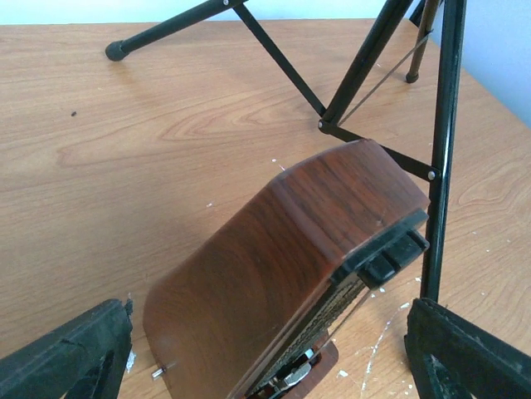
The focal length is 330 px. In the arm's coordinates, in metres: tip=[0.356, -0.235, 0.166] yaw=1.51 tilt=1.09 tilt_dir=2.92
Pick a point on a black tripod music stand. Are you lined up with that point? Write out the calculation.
Black tripod music stand: pixel (436, 174)
Going straight down, the gripper lands at: (267, 319)
Error right in the picture ≈ 0.136 m
Error up in the picture ≈ 0.122 m
Picture right, in the arm's axes = (cos(yaw), sin(yaw)) = (cos(1.51), sin(1.51)) = (0.061, 0.998)
Picture up, in the arm's axes = (-sin(yaw), cos(yaw)) = (-0.998, 0.061)
Move = error right × picture right + error up × picture up = 0.136 × (0.061, 0.998) + 0.122 × (-0.998, 0.061) = (-0.113, 0.143) m
New position = tip + move = (0.356, -0.235) + (-0.113, 0.143) = (0.243, -0.092) m
Length of the move = √((-0.113)² + 0.143²) = 0.182 m
Lined up (within 0.02 m)? 0.182 ≥ 0.02, so no
